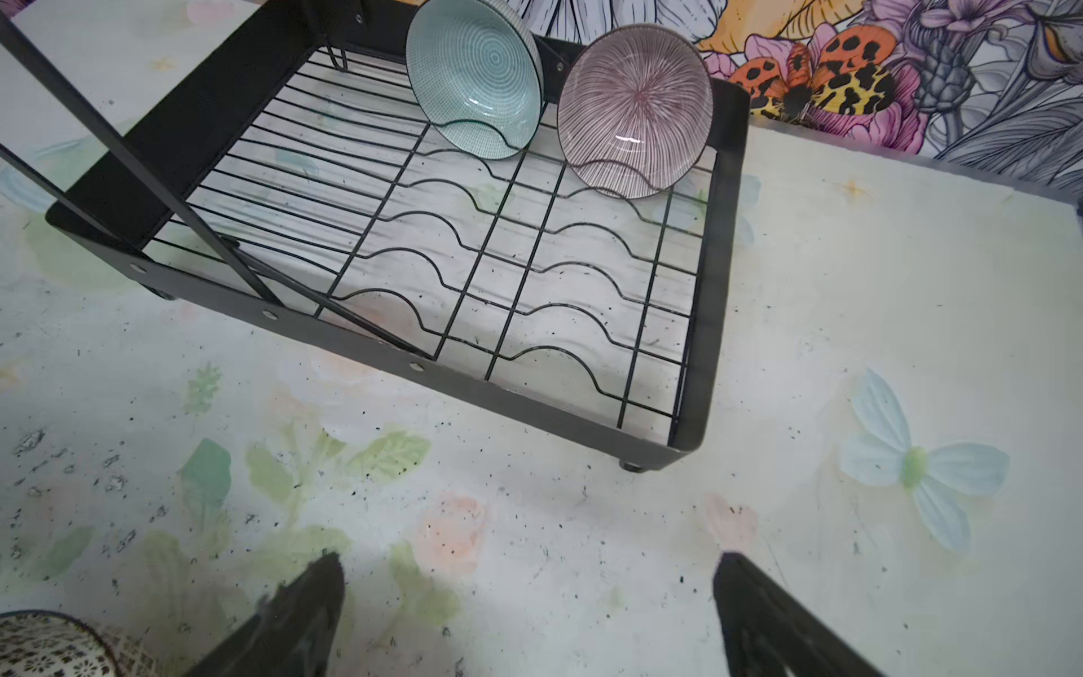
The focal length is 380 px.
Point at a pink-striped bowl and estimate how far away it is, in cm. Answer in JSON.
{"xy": [637, 104], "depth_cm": 31.2}
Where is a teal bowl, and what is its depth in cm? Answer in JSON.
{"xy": [471, 52], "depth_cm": 30.3}
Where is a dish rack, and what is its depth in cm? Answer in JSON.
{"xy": [284, 201], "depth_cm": 32.6}
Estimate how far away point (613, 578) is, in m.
0.228
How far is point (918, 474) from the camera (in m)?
0.256
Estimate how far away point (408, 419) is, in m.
0.260
